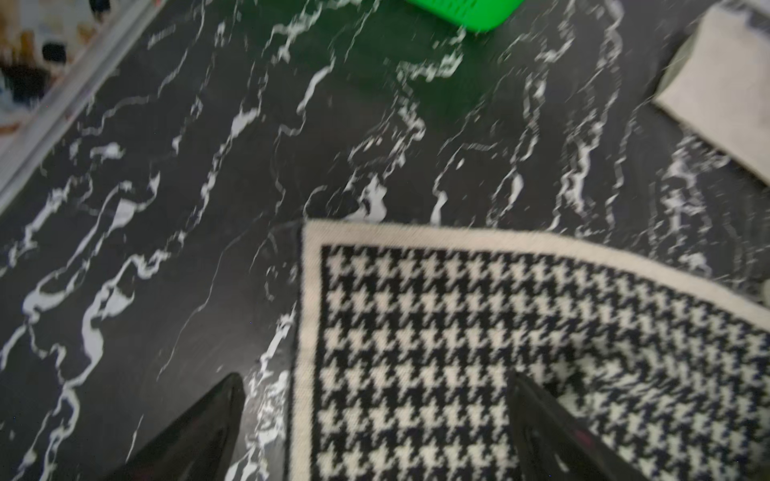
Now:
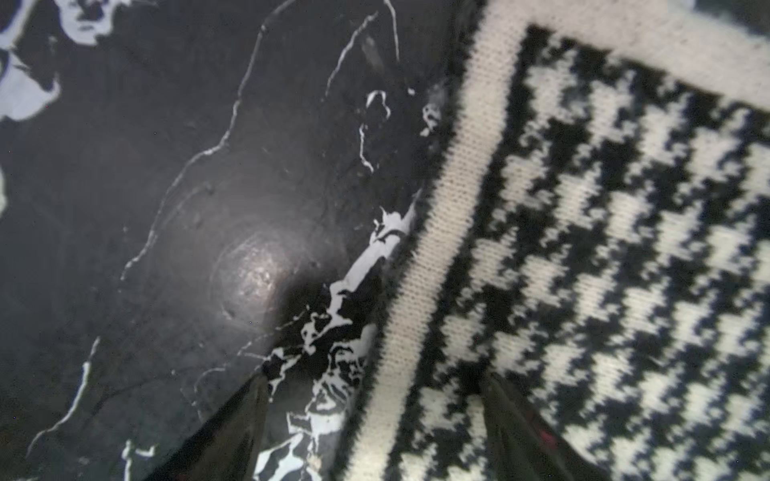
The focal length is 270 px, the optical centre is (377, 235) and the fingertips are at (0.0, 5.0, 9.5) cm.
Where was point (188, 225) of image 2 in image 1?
[191, 343]
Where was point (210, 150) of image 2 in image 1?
[201, 307]
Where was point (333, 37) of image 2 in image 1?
[251, 251]
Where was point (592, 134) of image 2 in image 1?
[357, 275]
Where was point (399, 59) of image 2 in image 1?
[277, 254]
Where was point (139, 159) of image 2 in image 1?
[169, 318]
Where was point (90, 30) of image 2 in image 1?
[149, 271]
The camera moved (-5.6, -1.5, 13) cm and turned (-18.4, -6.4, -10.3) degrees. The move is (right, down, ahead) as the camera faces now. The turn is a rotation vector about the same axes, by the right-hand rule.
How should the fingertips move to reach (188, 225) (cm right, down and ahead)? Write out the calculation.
Match in image 1: (191, 343)
Lens distortion: small
Corrected for the turn = (191, 343) rotated by (18.4, 6.4, 10.3) degrees = (234, 220)
Parallax in x = 234 − 188 = 46 px
Pixels from centre = 234 − 377 = -143 px
Depth = (focal length × move right − pixels from centre × move ahead) ÷ parallax = (270 × (-5.6) − (-143) × 13) ÷ 46 = (-1512 − (-1859)) ÷ 46 = 347 ÷ 46 = 7.5 cm
Right of the camera = (x − centre x) × depth ÷ focal length = (188 − 377) × 7.5 ÷ 270 = -5.2 cm
Down from the camera = (y − centre y) × depth ÷ focal length = (225 − 235) × 7.5 ÷ 270 = -0.3 cm
Offset = (right, down, depth) − fingertips = (-5.2, -0.3, 7.5) − (0.0, 5.0, 9.5) = (-5.2, -5.3, -2.0) cm
If I closed now, would that point be between the fingertips? no
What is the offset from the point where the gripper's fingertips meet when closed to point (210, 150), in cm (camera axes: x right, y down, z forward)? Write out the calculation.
Match in image 1: (201, 307)
Lens distortion: small, but non-square pixels can throw off triangulation
Depth by eye ≈ 8.2 cm
Right of the camera ≈ -5.1 cm
Down from the camera ≈ -2.4 cm
Offset = (right, down, depth) − fingertips = (-5.1, -2.4, 8.2) − (0.0, 5.0, 9.5) = (-5.1, -7.4, -1.3) cm
If I closed now, would that point be between the fingertips? no
